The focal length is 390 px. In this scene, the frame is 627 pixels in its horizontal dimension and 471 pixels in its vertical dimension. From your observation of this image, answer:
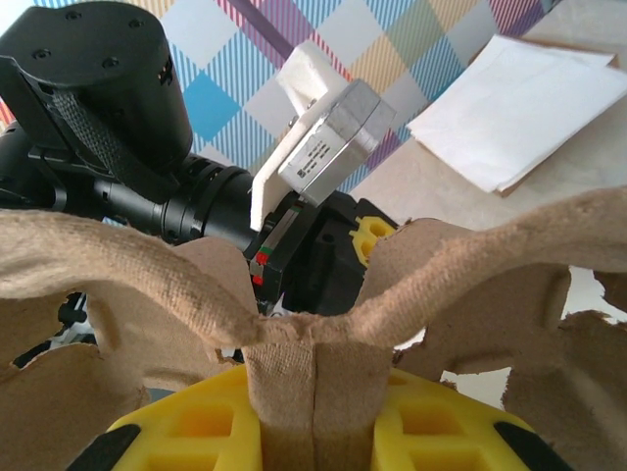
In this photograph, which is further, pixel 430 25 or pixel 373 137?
pixel 430 25

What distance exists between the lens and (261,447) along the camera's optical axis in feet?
0.19

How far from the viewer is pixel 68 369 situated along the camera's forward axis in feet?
0.31

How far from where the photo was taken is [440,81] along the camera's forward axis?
0.75 metres

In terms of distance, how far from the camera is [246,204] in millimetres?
200

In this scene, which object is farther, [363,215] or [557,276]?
[363,215]

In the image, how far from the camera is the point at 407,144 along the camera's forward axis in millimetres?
725

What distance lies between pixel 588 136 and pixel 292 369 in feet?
1.97

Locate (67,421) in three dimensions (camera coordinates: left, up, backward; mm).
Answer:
(61, -46, -96)

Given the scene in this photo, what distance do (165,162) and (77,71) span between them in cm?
5.3

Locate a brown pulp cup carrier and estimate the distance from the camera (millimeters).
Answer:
(313, 378), 60 millimeters

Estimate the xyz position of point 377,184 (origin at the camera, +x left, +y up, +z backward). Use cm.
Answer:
(-12.9, 9.7, -72.4)

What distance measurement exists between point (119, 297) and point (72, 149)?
0.14 metres

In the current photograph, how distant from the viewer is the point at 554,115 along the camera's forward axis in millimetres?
484

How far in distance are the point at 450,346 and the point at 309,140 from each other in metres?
0.09

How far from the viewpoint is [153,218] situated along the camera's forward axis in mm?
209

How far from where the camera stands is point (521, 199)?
0.52 metres

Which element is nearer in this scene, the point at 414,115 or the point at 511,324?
the point at 511,324
